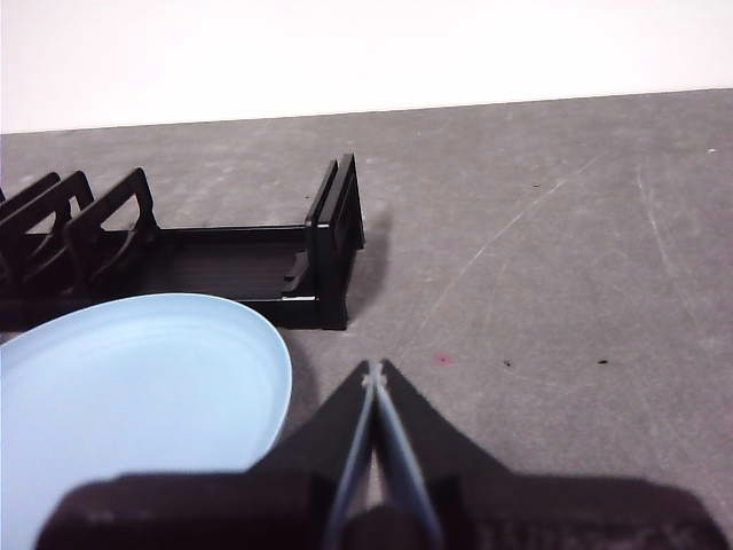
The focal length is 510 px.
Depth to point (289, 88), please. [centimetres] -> 74.8 centimetres.
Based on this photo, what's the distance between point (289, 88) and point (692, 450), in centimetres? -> 67.3 centimetres.
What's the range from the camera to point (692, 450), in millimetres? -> 243 millimetres.
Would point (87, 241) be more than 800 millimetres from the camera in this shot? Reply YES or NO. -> NO.
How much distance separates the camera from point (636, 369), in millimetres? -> 288 millimetres.
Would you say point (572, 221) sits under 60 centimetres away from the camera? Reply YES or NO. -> YES.
